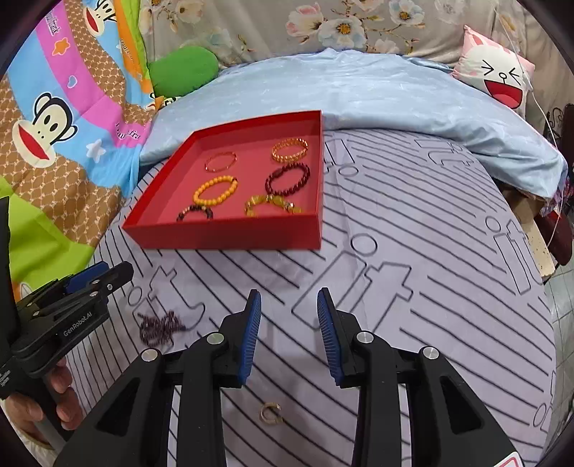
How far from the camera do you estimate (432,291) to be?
162 mm

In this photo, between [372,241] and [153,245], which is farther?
[153,245]

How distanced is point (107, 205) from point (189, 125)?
0.252 metres

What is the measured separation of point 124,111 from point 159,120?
5.26 inches

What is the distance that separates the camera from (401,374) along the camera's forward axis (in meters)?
0.063

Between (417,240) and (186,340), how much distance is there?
24.3 centimetres

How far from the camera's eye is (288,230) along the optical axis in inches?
7.47

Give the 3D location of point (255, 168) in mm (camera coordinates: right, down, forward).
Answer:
(-49, -109, 317)

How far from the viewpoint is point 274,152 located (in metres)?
0.331

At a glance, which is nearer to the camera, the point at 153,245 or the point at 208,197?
the point at 153,245

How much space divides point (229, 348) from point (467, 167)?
0.382 metres

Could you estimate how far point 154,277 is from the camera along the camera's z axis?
229mm

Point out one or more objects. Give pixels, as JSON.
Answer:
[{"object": "purple bead strand", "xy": [158, 327]}]

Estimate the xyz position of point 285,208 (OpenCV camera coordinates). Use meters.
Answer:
(-0.003, -0.037, 0.249)

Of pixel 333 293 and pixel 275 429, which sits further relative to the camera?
pixel 333 293

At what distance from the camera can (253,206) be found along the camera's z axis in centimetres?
26.3

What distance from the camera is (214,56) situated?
0.768 meters

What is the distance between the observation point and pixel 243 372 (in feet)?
0.224
